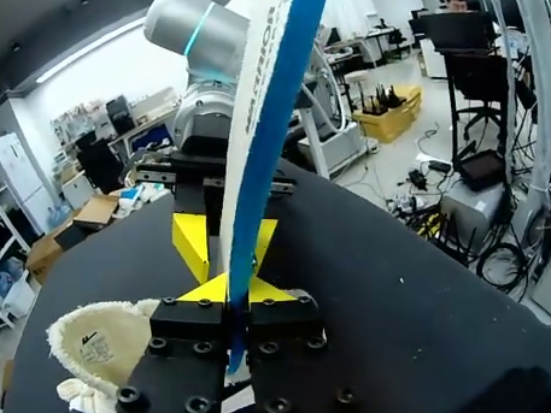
**So how far is the insole at (274, 82) from point (159, 118) in feet? Roughly is fine.**
Roughly 14 ft.

**From the shoe at (104, 348), how far is point (36, 63) in feet? Roughly is fine.**
Roughly 16 ft.

**need distance point (363, 35) to point (444, 101)
In feet, please. Roughly is fine.**
Roughly 12 ft.

